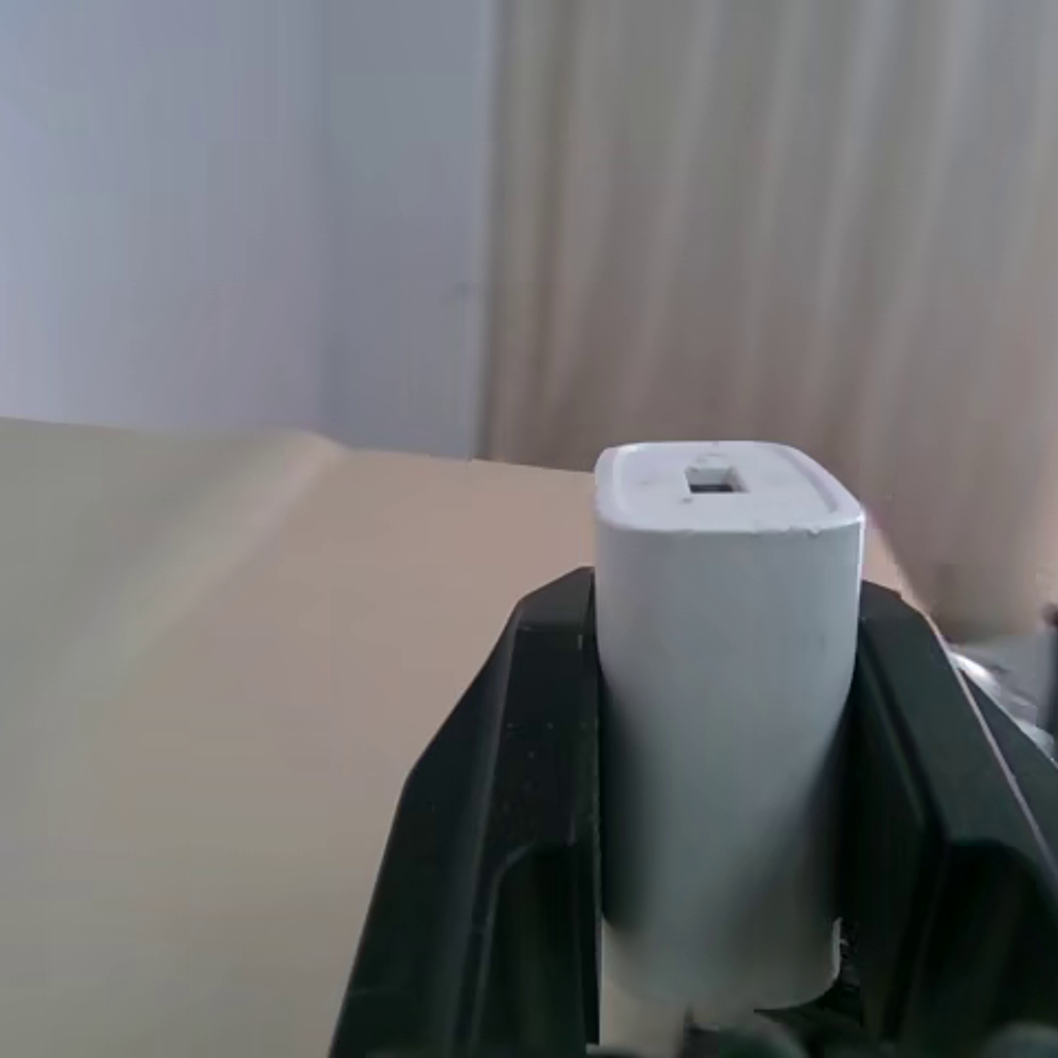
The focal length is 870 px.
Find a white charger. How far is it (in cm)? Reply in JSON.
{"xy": [728, 578], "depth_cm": 6.6}
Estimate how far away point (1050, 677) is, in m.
0.307
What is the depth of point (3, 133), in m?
0.812
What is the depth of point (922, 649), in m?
0.073
